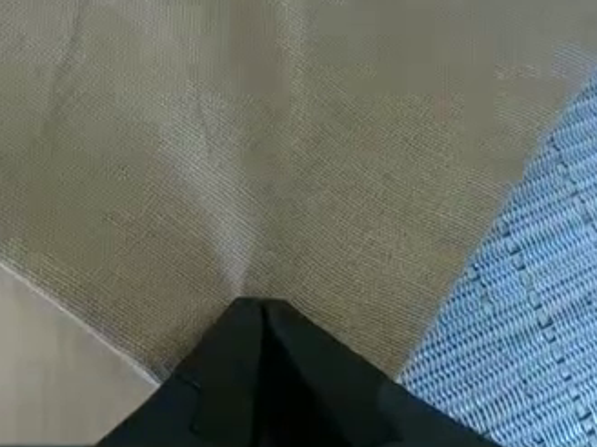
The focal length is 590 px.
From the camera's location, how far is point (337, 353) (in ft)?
0.274

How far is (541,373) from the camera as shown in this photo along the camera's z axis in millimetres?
121

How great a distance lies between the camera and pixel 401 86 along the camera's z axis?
11.6 cm

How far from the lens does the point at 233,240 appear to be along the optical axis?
0.102 m

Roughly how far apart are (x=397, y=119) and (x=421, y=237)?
0.023 metres

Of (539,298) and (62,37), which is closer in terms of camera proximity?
(62,37)

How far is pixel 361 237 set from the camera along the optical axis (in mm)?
109

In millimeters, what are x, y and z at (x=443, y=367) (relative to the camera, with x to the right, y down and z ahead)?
(26, 27, 114)

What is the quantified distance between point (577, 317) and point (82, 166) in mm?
99

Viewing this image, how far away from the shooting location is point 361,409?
0.221 feet

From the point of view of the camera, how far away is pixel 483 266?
11.8 cm

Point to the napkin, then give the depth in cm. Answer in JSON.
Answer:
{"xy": [244, 275], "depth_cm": 10.2}

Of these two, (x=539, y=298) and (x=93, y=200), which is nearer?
(x=93, y=200)

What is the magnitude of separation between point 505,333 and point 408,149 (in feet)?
0.129

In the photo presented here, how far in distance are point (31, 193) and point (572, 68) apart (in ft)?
0.362

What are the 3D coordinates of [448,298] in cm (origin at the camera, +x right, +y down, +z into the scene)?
(2.7, 1.4, 11.4)

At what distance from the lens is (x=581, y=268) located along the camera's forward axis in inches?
5.00
